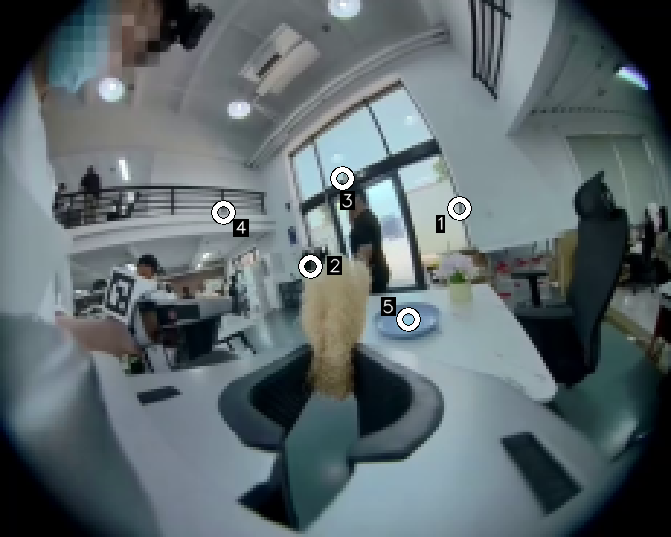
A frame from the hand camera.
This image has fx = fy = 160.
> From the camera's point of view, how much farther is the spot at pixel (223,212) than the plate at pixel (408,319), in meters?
Estimated 3.06m.
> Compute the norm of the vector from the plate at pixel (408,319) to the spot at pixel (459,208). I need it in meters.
My estimate is 2.73m.
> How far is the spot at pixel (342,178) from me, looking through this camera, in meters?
The depth is 3.34m.
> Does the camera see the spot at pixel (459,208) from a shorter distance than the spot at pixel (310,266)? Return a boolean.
True
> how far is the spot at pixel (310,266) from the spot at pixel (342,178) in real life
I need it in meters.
It's about 2.18m.
